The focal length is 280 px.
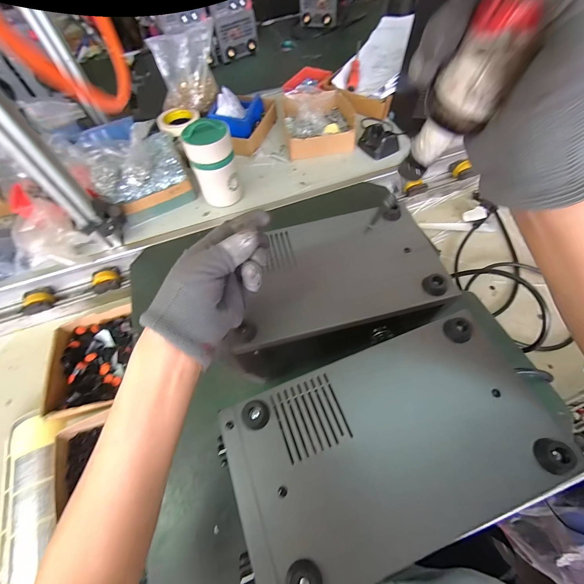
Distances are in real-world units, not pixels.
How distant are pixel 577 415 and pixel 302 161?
74.7 centimetres

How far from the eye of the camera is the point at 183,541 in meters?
0.349

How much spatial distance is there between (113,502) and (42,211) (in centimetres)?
55.8

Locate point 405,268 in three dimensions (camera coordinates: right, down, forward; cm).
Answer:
(14.3, -3.0, 34.9)

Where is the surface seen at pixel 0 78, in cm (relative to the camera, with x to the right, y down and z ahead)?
(-95.1, -69.6, 90.8)

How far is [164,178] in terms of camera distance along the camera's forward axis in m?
0.630

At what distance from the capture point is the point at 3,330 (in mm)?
629

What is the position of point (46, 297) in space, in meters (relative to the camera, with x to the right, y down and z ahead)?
(-0.531, 0.011, 0.603)

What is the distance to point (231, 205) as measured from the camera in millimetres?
663

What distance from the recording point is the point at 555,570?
602 mm

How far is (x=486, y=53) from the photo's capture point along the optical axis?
12.5 centimetres

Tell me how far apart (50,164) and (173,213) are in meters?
0.241

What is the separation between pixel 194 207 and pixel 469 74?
0.631 metres

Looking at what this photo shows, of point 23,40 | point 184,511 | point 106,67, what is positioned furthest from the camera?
point 106,67

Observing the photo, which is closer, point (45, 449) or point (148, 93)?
point (45, 449)

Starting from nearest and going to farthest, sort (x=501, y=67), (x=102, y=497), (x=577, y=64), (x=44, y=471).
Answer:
(x=577, y=64) < (x=501, y=67) < (x=102, y=497) < (x=44, y=471)

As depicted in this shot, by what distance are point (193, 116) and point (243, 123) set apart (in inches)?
6.40

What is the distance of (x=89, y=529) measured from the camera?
0.190 m

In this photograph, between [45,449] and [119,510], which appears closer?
[119,510]

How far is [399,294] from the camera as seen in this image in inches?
13.95

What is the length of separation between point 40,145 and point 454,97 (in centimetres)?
57.6

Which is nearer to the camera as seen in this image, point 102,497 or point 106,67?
point 102,497

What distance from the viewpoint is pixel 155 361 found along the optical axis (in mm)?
209
